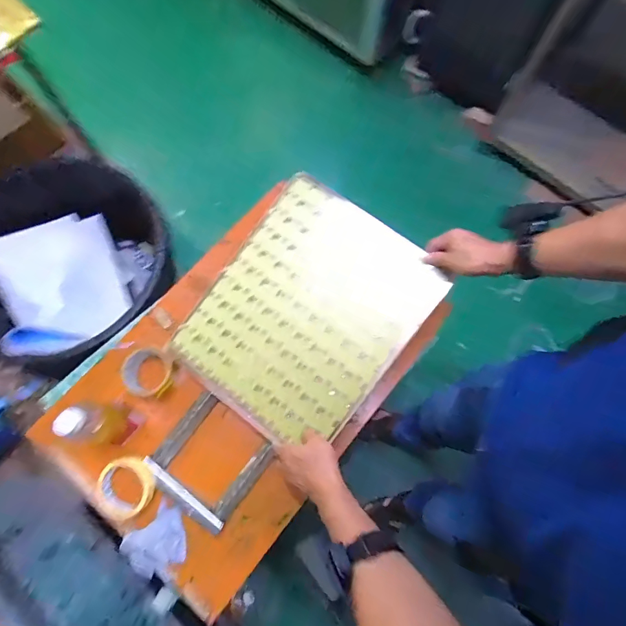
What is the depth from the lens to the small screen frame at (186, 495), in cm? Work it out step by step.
Opposite edges: (267, 442), (196, 522)
True span across the view ≈ 18.9 cm
Span in the image = sqrt((267 - 196)^2 + (522 - 442)^2) = 107 px
Focal length ≈ 380 px
Depth = focal length * true span / span in the image = 380 * 18.9 / 107 = 67.1 cm
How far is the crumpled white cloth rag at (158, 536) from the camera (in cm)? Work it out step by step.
Opposite edges: (130, 565), (182, 513)
True span across the view ≈ 12.2 cm
Span in the image = sqrt((182 - 130)^2 + (565 - 513)^2) = 74 px
Depth = focal length * true span / span in the image = 380 * 12.2 / 74 = 62.6 cm
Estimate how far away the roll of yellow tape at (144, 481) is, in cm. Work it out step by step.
Opposite edges: (125, 456), (125, 521)
True span across the view ≈ 11.0 cm
Span in the image = 521 - 456 = 65 px
Depth = focal length * true span / span in the image = 380 * 11.0 / 65 = 64.3 cm
